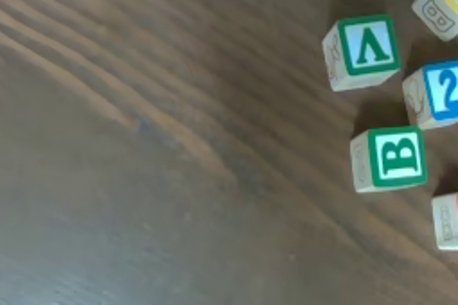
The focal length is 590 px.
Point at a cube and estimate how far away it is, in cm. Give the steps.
Location: (360, 43)
Edges: (354, 19), (367, 84)
Span in the image = sqrt((367 - 354)**2 + (84 - 19)**2) = 66 px
True span ~ 3.4 cm
Distance = focal length * true span / span in the image = 590 * 3.4 / 66 = 30.4 cm
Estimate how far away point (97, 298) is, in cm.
29.5
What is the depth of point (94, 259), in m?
0.296
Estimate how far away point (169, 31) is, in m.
0.311
